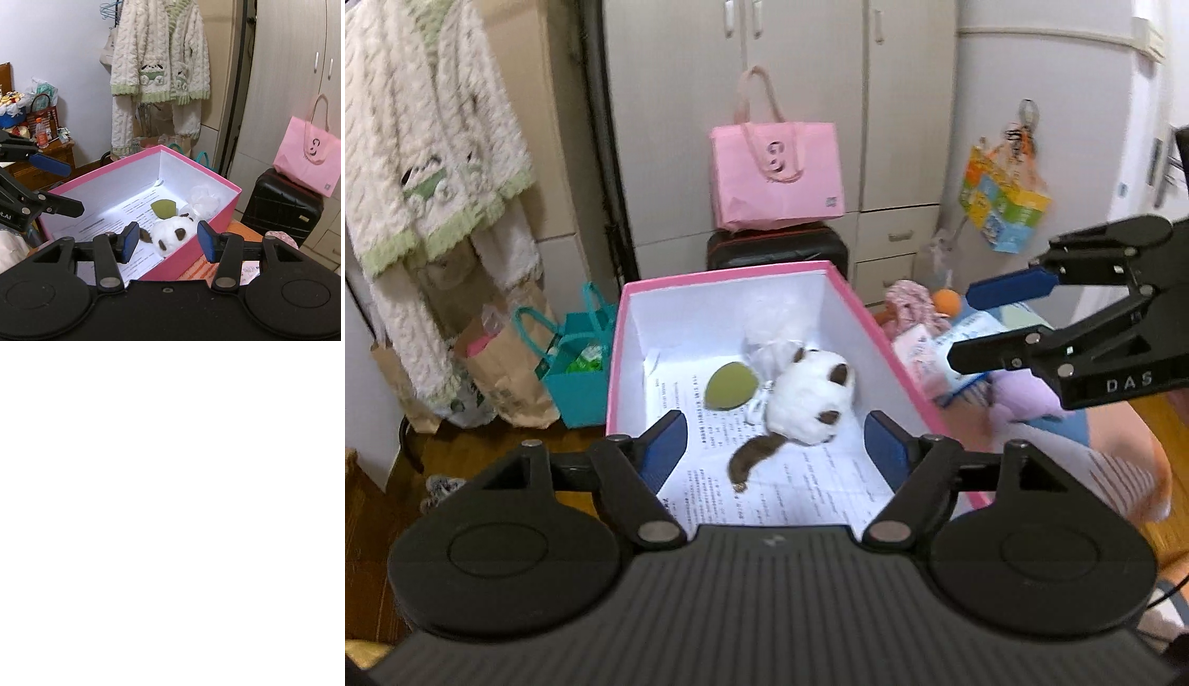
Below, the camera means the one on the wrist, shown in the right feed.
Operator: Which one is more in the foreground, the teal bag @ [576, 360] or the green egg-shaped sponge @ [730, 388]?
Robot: The green egg-shaped sponge.
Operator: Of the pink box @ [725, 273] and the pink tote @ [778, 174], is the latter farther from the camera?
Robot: Yes.
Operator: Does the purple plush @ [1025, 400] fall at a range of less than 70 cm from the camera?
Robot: Yes.
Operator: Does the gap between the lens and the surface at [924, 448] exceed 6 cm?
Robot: Yes.
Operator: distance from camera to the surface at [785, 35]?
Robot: 81.2 cm.
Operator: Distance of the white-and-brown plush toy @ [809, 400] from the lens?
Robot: 31.4 cm.
